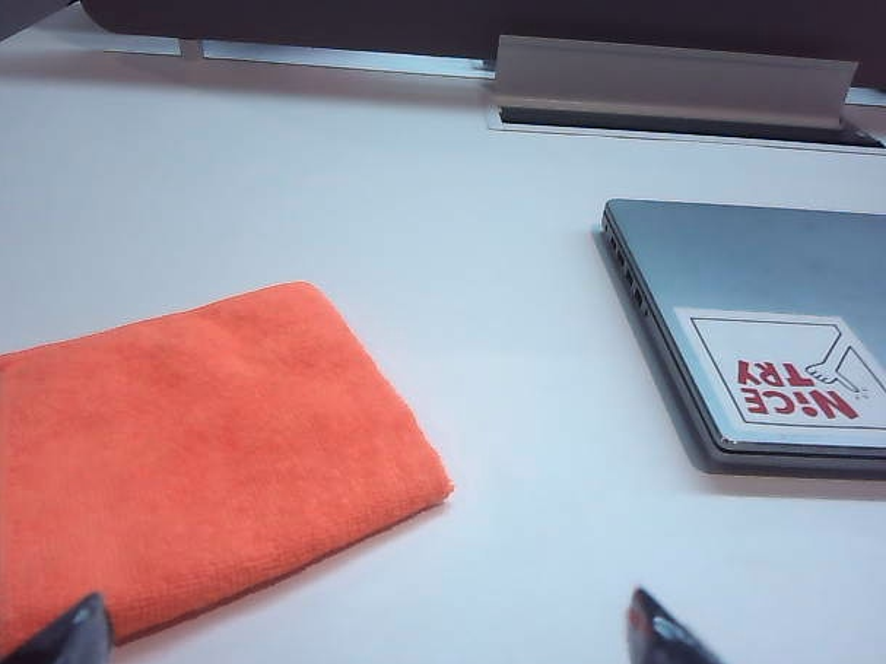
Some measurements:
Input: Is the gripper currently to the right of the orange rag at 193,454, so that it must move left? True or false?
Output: true
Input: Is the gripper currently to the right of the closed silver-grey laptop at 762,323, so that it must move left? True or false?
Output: false
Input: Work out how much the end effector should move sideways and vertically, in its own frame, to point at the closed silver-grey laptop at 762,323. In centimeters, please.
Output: right 17.7 cm / down 7.4 cm
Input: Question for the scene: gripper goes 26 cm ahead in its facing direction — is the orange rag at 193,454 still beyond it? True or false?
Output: false
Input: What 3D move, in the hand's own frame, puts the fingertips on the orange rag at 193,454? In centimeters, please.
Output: left 8.3 cm / down 7.9 cm / forward 13.8 cm
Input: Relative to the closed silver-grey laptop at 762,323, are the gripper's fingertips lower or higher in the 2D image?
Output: lower
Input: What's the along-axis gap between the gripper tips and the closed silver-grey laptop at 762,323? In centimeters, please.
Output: 24.4 cm
